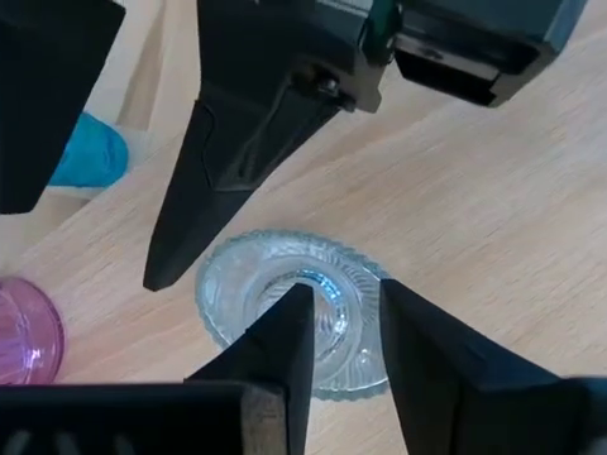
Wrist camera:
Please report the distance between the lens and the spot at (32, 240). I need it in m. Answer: About 0.373 m.
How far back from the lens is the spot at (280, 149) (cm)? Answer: About 11.2 cm.
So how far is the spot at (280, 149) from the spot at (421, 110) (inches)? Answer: About 3.7 in.
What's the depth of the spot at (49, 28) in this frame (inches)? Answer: About 4.6 in.
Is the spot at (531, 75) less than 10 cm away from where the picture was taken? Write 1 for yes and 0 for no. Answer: 1
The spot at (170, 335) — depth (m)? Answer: About 0.193 m.
